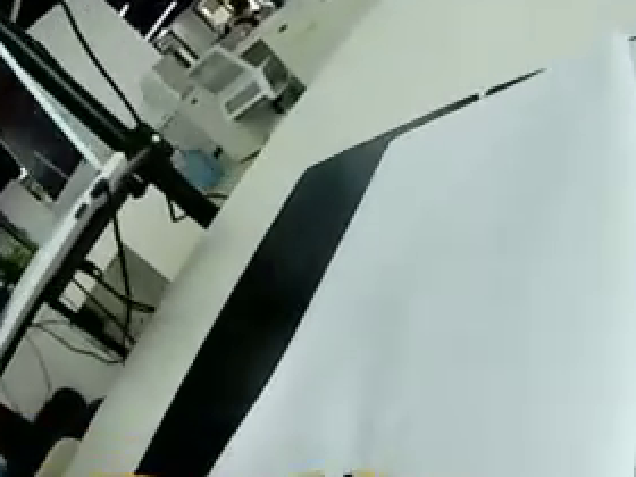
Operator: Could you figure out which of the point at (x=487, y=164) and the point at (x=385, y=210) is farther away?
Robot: the point at (x=385, y=210)
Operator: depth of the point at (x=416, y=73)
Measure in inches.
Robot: 16 inches
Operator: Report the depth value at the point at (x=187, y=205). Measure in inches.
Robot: 25 inches
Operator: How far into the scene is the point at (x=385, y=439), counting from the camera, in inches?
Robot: 6 inches
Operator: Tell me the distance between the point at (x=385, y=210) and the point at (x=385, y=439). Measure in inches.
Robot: 6 inches
